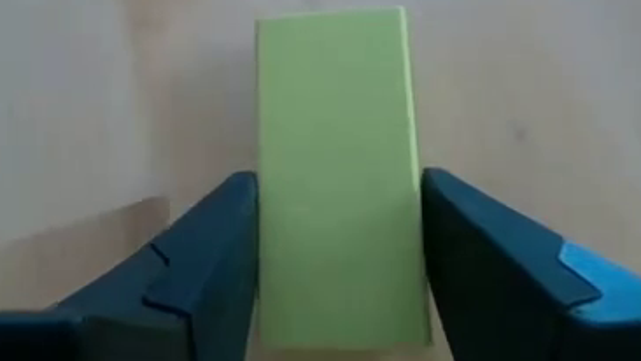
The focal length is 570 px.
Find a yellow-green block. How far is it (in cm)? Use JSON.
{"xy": [342, 270], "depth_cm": 9.1}
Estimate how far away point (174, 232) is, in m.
0.079
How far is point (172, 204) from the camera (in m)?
0.106
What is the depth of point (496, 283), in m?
0.074
